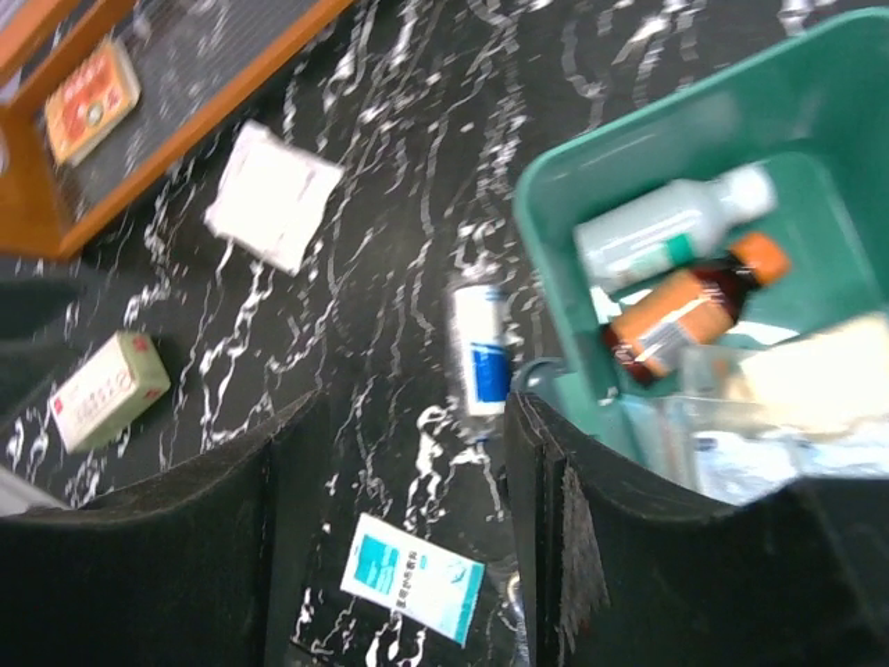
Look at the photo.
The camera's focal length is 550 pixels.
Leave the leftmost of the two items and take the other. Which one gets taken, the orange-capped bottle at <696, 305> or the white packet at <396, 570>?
the orange-capped bottle
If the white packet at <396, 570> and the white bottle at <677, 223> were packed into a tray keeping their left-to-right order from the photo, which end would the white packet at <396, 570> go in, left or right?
left
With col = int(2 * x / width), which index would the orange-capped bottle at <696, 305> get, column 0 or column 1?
column 1
